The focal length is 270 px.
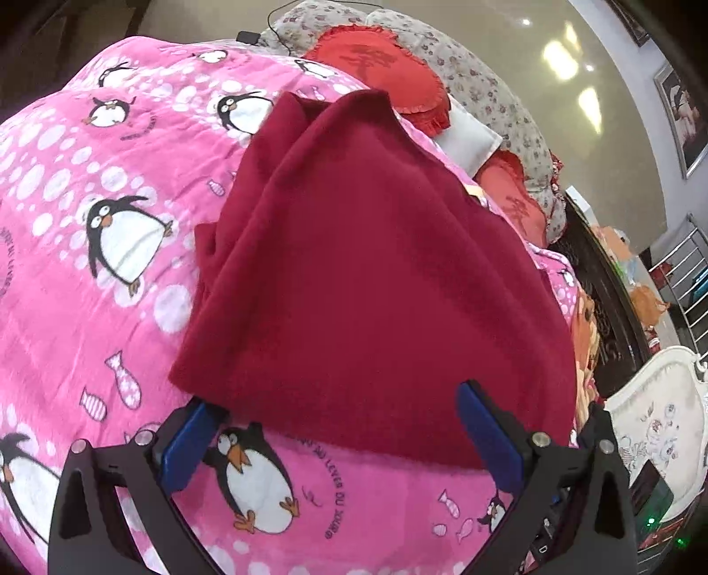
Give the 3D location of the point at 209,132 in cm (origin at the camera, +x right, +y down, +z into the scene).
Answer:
(-9.7, -12.4, 15.2)

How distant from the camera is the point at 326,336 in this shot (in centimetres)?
12.3

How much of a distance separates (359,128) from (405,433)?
205mm

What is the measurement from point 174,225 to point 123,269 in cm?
3.8

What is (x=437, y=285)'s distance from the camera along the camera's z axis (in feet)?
0.540

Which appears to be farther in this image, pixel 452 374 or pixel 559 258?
pixel 559 258

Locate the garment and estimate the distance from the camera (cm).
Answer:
(376, 274), 14.7 cm

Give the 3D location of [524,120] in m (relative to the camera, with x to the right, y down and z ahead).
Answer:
(0.640, -0.639, 0.625)

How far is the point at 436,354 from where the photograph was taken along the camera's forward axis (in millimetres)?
148

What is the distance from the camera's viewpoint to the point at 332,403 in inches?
4.56

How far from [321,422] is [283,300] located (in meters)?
0.057

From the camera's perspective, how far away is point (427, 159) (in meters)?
0.211

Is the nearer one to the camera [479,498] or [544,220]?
[479,498]

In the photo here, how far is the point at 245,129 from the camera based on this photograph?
16.7 cm

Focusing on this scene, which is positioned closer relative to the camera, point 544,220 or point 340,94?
point 340,94

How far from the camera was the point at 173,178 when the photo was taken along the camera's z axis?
0.127m

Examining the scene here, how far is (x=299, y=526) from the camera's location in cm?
8.8

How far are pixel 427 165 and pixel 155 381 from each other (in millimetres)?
246
